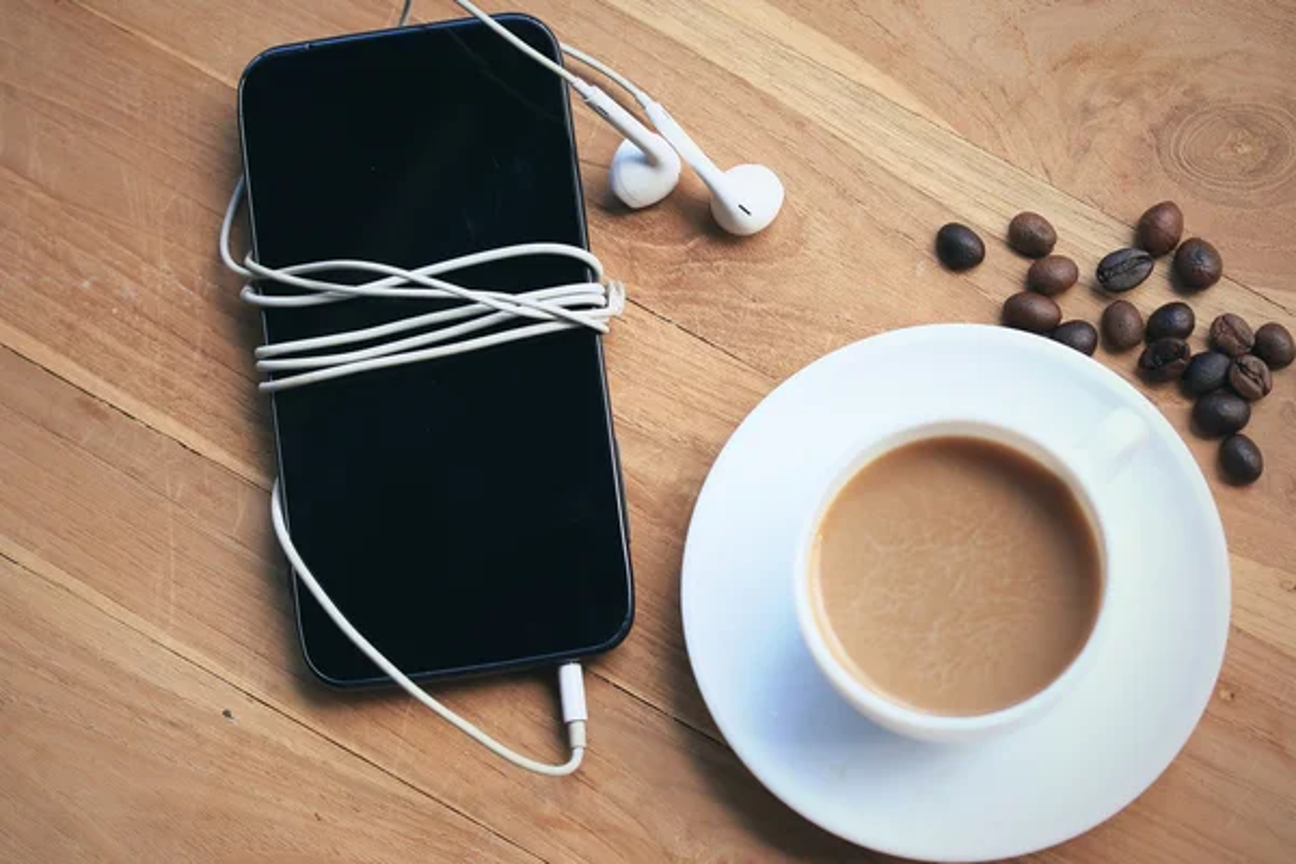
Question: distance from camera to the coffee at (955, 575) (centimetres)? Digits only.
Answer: 43.3

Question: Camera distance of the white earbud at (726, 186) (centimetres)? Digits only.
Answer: 47.7

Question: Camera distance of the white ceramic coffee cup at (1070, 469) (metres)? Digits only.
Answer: 0.425

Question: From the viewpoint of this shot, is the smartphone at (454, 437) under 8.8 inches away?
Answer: Nope

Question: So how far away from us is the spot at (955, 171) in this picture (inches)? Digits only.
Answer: 19.3

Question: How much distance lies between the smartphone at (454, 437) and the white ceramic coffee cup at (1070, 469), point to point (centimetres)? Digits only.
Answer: 14.4

